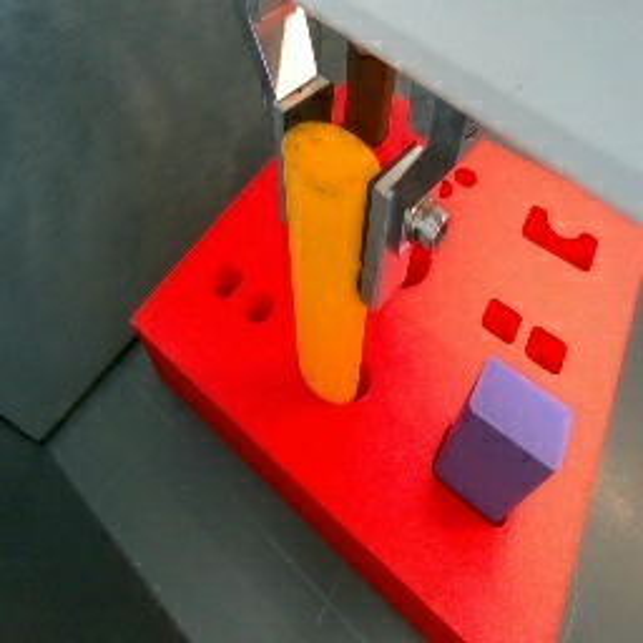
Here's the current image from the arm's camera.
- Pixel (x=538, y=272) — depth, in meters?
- 0.231 m
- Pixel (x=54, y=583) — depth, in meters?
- 0.160 m
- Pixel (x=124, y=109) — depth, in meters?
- 0.263 m
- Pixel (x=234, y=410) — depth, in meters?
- 0.197 m
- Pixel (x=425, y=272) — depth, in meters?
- 0.245 m
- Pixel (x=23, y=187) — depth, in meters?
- 0.231 m
